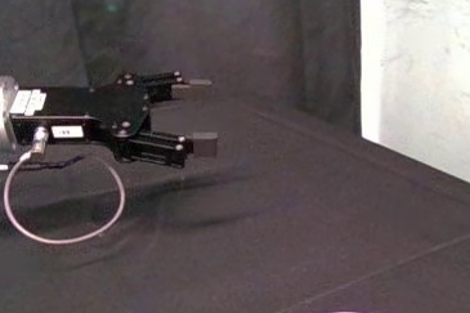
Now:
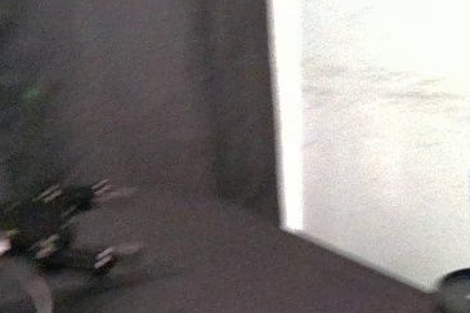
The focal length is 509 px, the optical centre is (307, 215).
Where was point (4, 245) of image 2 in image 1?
[80, 127]
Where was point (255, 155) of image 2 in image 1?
[336, 69]
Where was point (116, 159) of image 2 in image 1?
[194, 68]
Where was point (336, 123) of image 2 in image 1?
[425, 33]
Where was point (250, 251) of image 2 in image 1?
[329, 159]
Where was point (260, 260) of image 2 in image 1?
[339, 168]
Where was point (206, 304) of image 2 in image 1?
[282, 206]
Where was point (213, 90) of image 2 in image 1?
out of view
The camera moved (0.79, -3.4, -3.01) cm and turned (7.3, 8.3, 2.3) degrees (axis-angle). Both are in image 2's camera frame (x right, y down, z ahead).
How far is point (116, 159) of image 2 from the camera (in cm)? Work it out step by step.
Same point in image 1: (194, 68)
Lens distortion: small
With the camera's turn undone = (194, 68) rotated by (-7.3, -8.3, -2.3) degrees = (113, 137)
Parallax in y = 137 - 159 = -22 px
Pixels from centre = 137 - 215 = -78 px
Depth = (focal length * move down - pixels from centre * move ahead) / parallax = (509 * (-3.4) - (-78) * (-3.01)) / (-22) = (-1730.6 - 234.78) / (-22) = -1965.38 / (-22) = 89.3 cm
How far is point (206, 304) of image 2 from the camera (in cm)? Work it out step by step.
Same point in image 1: (282, 206)
Lens distortion: small
With the camera's turn undone = (282, 206) rotated by (-7.3, -8.3, -2.3) degrees = (208, 274)
Parallax in y = 274 - 304 = -30 px
Pixels from centre = 274 - 215 = 59 px
Depth = (focal length * move down - pixels from centre * move ahead) / parallax = (509 * (-3.4) - 59 * (-3.01)) / (-30) = (-1730.6 - (-177.59)) / (-30) = -1553.01 / (-30) = 51.8 cm
